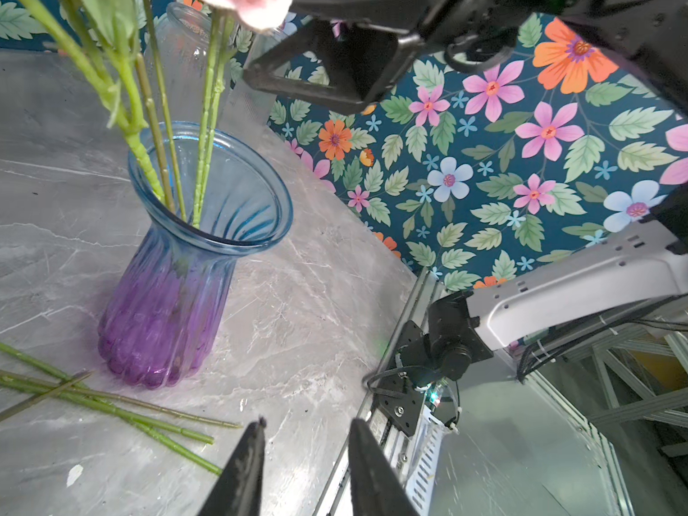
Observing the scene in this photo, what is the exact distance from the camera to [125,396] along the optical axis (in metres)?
0.259

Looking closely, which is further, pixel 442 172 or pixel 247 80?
pixel 442 172

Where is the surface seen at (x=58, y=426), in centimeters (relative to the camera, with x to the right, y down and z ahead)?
(-23.6, 13.1, 21.9)

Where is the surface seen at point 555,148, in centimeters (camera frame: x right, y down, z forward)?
(37.3, -18.3, 59.0)

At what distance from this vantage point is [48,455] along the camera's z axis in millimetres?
207

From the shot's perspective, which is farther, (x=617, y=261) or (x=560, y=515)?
(x=560, y=515)

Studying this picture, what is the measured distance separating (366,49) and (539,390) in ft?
2.653

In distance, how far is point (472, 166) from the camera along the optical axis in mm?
655

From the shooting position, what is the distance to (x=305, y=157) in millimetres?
792

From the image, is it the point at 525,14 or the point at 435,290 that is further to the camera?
the point at 435,290

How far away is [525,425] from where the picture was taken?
625mm

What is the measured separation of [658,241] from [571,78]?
0.359 metres

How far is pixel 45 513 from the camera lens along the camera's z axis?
0.190 meters

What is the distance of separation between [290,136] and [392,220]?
335 mm

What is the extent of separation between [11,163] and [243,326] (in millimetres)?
326

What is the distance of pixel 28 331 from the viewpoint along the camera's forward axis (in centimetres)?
24.0

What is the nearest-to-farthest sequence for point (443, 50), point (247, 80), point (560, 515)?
point (247, 80) → point (443, 50) → point (560, 515)

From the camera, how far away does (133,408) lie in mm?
258

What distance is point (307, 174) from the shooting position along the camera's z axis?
2.308ft

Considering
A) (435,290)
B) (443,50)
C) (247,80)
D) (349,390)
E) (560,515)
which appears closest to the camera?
(247,80)

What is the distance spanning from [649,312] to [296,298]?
0.628m

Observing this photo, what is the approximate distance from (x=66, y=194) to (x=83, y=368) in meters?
0.209

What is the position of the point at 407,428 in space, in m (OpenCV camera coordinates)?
(0.086, 0.224, 0.428)
